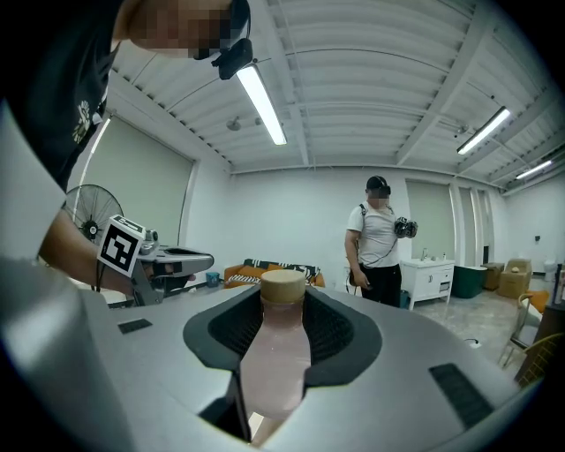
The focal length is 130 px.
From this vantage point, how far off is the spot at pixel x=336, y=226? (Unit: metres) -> 2.513 metres
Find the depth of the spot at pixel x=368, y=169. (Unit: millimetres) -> 2477 millimetres
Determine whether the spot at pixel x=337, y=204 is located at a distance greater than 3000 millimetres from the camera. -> no
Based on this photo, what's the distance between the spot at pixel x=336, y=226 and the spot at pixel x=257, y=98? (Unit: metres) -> 2.382 metres
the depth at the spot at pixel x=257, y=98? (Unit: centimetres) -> 107.8 centimetres
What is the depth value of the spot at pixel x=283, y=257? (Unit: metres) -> 2.702 metres
